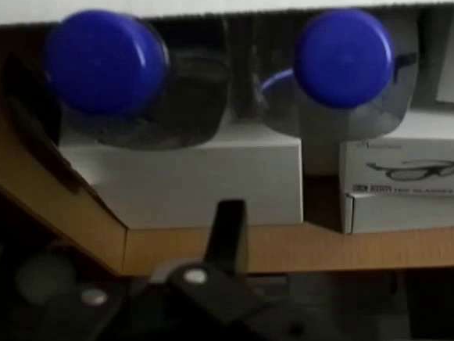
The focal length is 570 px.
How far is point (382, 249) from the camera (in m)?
0.467
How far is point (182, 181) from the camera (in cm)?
38.0
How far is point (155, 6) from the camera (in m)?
0.178
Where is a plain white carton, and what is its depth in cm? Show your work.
Location: (160, 188)
Opposite edges: (81, 176), (301, 169)
Size in the image = √((301 - 81)² + (176 - 169)²) = 220 px
Actual size ≈ 14.0 cm
Depth = focal length · actual size / size in the image = 570 · 14.0 / 220 = 36.3 cm
